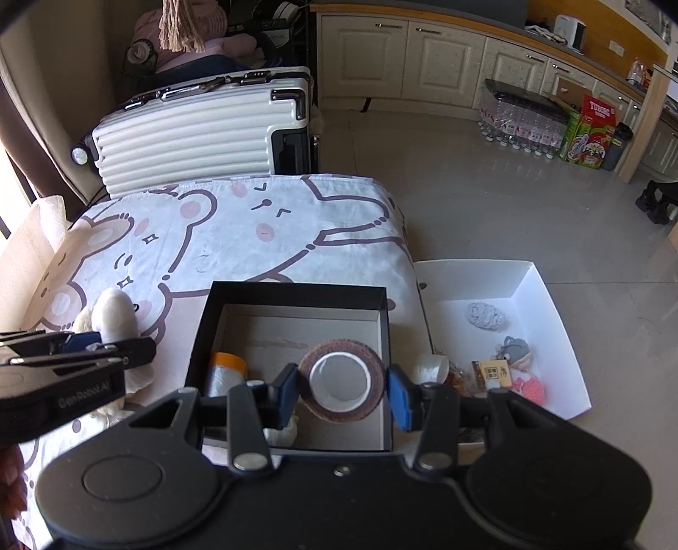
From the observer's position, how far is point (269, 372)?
1.156ft

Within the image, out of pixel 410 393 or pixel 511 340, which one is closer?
pixel 410 393

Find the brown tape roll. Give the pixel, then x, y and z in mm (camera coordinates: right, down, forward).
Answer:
(341, 381), at (-2, 38, 136)

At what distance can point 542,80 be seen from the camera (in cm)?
103.4

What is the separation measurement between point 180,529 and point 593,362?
789 mm

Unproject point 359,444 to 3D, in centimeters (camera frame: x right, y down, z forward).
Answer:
(1.4, 15.2, 29.4)

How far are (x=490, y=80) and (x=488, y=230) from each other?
0.872m

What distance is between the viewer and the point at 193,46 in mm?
343

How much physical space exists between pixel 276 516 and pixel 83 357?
0.435 ft

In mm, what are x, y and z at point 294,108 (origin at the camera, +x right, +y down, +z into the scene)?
(-90, -330, 486)

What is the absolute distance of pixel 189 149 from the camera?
20.55 inches

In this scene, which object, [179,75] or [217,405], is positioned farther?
[179,75]

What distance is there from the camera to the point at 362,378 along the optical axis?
0.134 meters

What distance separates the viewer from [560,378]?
0.453m

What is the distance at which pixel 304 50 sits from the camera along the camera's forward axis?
39.74 inches

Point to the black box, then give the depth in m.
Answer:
(297, 296), 0.365 m

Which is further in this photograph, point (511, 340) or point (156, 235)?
point (511, 340)

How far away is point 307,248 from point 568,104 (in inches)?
59.87

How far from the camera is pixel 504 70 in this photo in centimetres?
103.7
